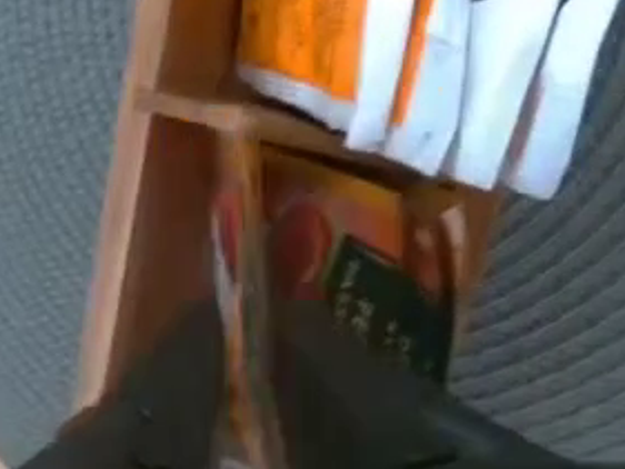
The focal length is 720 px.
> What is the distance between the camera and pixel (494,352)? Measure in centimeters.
19 centimeters
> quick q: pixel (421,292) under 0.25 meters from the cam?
yep
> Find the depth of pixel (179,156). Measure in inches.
6 inches
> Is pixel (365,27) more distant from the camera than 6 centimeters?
yep
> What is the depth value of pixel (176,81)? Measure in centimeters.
15 centimeters
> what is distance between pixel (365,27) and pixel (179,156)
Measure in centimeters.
6 centimeters
